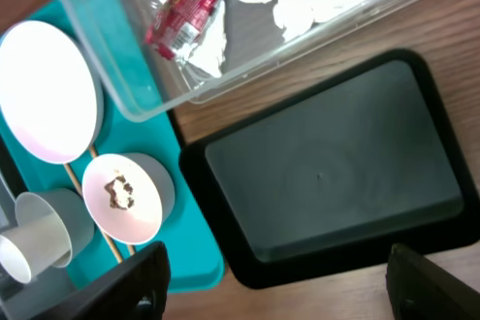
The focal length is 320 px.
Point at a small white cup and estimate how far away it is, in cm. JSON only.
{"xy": [32, 245], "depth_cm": 41.4}
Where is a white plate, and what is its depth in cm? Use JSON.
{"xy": [48, 82], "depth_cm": 43.0}
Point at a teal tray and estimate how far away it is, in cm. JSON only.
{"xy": [146, 137], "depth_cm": 40.8}
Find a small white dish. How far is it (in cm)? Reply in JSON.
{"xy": [131, 223], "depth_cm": 41.6}
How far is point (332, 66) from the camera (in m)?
0.314
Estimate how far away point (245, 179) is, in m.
0.376
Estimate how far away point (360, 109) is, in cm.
31.2
